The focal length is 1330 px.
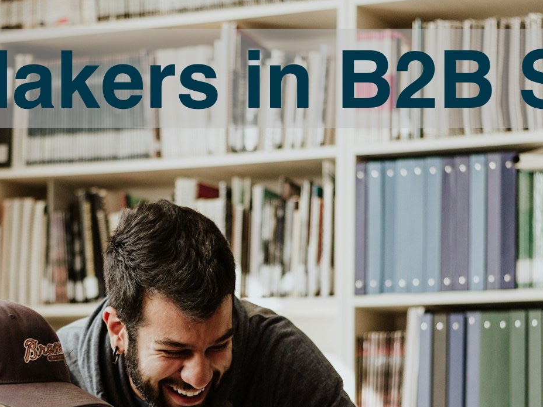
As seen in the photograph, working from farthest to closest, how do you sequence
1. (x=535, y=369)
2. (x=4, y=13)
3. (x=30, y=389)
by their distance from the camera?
(x=4, y=13), (x=535, y=369), (x=30, y=389)

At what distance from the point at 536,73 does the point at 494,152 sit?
214 mm

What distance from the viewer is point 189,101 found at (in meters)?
3.52

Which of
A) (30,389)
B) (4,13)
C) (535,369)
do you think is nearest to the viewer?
(30,389)

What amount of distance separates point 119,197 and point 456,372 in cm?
105

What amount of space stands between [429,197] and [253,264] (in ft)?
1.56

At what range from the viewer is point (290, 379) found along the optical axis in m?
2.21

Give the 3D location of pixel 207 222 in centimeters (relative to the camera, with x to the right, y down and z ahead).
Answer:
(-11, 3, 221)

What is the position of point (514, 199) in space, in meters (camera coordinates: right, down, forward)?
(0.57, -0.01, 3.20)

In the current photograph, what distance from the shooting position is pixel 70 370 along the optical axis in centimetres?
217

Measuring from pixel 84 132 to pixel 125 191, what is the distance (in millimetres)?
226

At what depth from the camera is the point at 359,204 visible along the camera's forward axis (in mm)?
3294

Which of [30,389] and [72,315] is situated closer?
[30,389]

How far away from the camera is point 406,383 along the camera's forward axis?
3215 millimetres

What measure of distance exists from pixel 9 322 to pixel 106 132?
68.6 inches

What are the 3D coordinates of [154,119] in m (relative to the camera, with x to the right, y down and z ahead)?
(-0.31, -0.22, 3.54)

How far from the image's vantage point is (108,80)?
3643 millimetres

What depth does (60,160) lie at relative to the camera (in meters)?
3.60

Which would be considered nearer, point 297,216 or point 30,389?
point 30,389

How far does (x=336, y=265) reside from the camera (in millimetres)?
3280

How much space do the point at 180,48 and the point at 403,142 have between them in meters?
0.73

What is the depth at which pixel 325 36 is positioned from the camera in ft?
11.8
